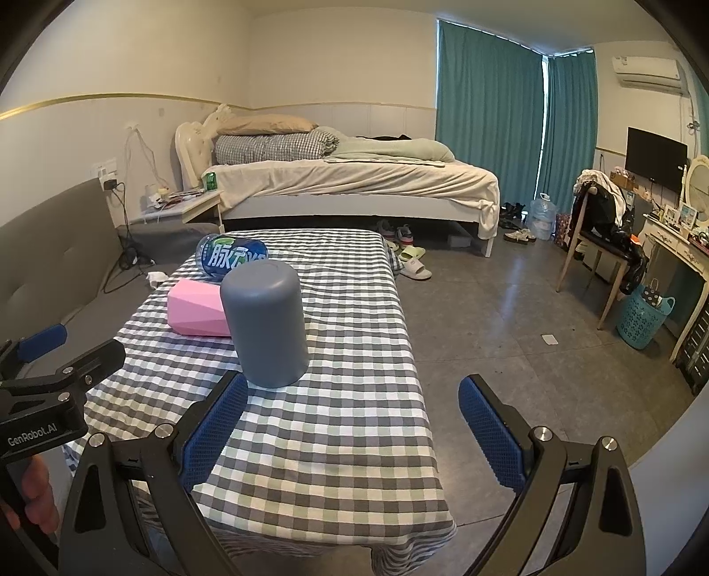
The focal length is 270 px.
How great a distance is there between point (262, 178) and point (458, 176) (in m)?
1.233

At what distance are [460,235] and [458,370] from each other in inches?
52.92

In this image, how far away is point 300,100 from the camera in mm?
2418

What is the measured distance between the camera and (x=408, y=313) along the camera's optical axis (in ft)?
3.997

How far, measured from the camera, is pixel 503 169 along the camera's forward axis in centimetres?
286.7

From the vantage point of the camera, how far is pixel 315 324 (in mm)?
320

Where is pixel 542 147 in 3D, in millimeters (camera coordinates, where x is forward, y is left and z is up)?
(2639, -2551, 2036)

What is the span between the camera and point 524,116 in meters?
2.448

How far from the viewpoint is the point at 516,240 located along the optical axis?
7.053ft

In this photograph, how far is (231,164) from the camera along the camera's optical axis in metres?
1.607

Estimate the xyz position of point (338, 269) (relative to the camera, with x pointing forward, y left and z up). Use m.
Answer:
(0.443, 0.027, 0.046)

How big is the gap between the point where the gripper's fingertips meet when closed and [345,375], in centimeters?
13.1

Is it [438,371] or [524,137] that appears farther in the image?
[524,137]

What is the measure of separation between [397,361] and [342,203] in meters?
1.484

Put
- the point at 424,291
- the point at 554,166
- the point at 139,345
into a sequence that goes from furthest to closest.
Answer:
the point at 554,166
the point at 424,291
the point at 139,345

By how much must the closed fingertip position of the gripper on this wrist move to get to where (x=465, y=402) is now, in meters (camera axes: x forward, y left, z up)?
(-0.031, -0.044, -0.006)

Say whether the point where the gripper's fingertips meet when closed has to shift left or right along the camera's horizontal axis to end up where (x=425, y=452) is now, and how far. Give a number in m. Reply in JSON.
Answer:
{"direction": "right", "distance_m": 0.054}

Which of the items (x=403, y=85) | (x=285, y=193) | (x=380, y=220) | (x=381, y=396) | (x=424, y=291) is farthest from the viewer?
(x=403, y=85)

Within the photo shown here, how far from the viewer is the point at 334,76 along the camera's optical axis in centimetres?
228.7

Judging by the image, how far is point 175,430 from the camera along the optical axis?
0.063 metres

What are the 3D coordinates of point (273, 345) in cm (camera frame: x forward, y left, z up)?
(21.6, 6.7, -4.0)

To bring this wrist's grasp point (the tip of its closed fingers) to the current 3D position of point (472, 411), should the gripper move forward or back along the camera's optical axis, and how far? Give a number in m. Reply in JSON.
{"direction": "back", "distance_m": 0.037}

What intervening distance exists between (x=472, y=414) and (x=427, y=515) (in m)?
0.116

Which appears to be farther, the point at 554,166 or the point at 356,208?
the point at 554,166

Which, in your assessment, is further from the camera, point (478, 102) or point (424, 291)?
point (478, 102)

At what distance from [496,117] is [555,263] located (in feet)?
6.794

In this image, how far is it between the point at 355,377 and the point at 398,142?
2.165m
